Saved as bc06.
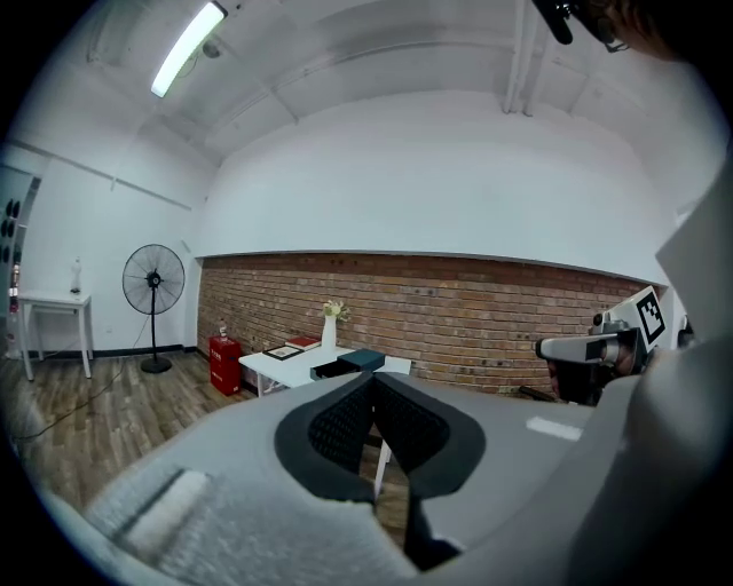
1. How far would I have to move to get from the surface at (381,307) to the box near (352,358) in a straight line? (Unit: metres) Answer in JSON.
{"estimate_m": 0.43}
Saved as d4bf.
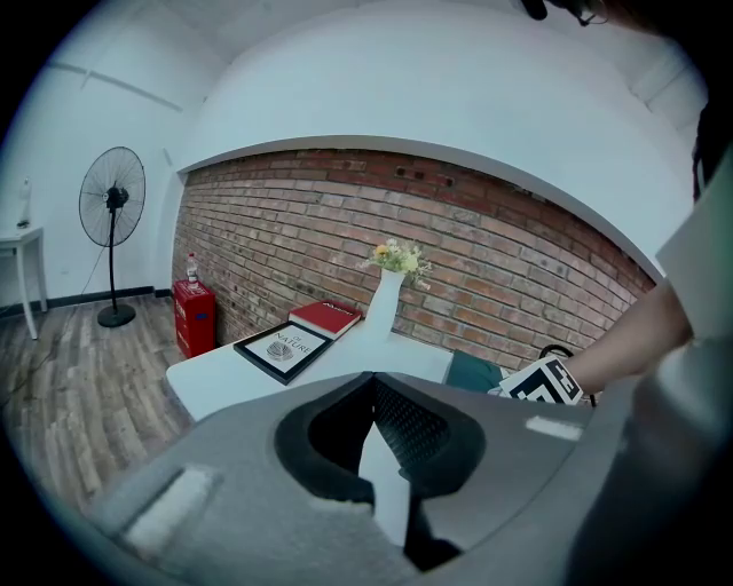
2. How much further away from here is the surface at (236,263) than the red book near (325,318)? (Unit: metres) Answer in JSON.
{"estimate_m": 0.37}
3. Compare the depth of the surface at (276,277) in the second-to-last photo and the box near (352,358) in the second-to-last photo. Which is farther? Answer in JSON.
{"estimate": "surface at (276,277) in the second-to-last photo"}
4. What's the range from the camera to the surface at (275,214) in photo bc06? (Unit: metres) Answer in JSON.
{"estimate_m": 1.34}
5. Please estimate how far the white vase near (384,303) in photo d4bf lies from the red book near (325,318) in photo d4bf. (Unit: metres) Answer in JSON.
{"estimate_m": 0.19}
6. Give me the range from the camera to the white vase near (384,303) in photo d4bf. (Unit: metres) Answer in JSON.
{"estimate_m": 0.54}
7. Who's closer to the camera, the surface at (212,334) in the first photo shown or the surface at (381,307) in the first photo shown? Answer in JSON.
{"estimate": "surface at (381,307) in the first photo shown"}
